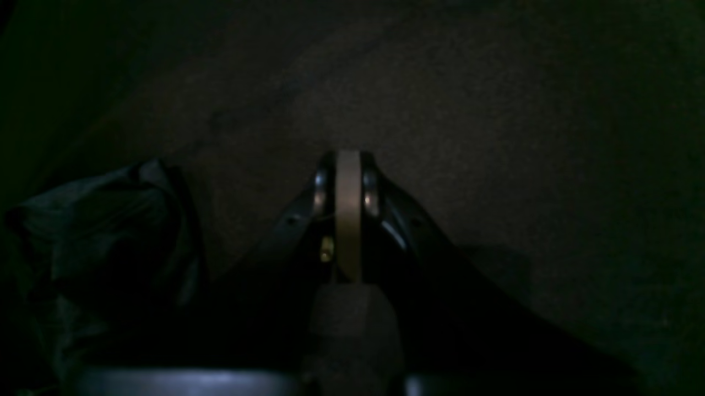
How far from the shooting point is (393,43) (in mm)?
167

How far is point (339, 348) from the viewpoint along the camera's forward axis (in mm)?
181

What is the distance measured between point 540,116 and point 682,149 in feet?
0.192

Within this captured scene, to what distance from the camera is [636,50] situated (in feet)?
0.438

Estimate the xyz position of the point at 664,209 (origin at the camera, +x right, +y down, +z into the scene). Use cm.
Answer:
(13.8, 0.5, 13.2)

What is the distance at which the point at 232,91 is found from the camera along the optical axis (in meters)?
0.200

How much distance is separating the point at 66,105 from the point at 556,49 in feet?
1.169

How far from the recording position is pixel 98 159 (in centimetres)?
24.1

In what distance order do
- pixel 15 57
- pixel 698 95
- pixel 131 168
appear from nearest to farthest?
pixel 698 95 → pixel 131 168 → pixel 15 57

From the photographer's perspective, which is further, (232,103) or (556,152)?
(232,103)

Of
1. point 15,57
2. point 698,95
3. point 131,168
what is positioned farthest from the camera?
point 15,57

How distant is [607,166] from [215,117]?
22.5 centimetres

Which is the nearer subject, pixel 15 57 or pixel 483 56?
pixel 483 56

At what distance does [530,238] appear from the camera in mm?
148

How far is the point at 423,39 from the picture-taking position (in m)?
0.162

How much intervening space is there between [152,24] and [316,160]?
0.553ft

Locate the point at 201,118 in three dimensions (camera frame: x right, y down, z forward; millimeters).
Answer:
(-105, -55, 208)

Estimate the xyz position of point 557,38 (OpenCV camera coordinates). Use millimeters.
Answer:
(97, -76, 143)

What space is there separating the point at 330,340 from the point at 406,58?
0.169m

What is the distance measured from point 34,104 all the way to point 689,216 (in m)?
0.462

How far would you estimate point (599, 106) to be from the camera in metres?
0.138

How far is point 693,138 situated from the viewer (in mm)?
128

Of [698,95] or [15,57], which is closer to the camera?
[698,95]
